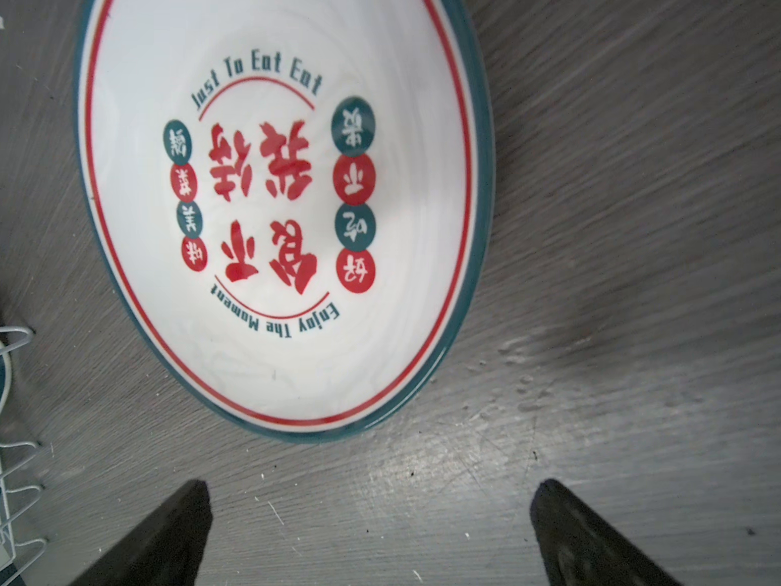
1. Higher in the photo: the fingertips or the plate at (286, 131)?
the plate at (286, 131)
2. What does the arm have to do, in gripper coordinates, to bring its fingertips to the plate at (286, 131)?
left by 3.8 cm; up by 8.4 cm; forward by 8.4 cm
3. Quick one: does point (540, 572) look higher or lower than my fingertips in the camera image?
lower
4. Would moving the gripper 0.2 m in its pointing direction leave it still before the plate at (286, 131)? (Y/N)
N
